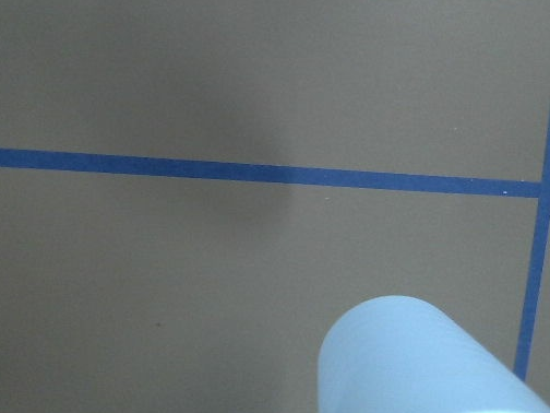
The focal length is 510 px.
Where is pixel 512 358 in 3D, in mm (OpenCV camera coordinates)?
(155, 100, 328)

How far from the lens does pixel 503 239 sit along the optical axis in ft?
1.031

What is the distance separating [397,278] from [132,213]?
16.2 cm

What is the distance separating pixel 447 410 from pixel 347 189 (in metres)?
0.186

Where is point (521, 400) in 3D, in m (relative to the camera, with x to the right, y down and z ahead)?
(0.067, 0.052, 0.136)

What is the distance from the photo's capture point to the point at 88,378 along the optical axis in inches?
11.68

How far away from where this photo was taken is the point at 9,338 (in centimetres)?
28.8

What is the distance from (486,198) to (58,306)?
26.0 centimetres

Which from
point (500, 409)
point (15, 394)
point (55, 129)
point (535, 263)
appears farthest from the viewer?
point (535, 263)

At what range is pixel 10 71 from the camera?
10.48 inches

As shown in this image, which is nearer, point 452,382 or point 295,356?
point 452,382

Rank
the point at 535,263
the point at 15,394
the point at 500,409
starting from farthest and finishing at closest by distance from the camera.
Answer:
the point at 535,263, the point at 15,394, the point at 500,409

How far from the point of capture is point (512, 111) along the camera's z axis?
0.991 feet

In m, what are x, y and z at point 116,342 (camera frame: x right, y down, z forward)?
(-0.091, 0.078, 0.295)

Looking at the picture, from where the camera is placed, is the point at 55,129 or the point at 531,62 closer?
the point at 55,129

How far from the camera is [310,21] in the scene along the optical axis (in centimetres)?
28.0

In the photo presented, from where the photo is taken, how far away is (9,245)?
28.0cm

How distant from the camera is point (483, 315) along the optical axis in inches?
12.63

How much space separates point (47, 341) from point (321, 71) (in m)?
0.217

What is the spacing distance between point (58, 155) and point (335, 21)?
16.9 centimetres

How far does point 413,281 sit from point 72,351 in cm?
20.5

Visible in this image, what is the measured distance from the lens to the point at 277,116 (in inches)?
11.25

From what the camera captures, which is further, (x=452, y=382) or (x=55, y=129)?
(x=55, y=129)
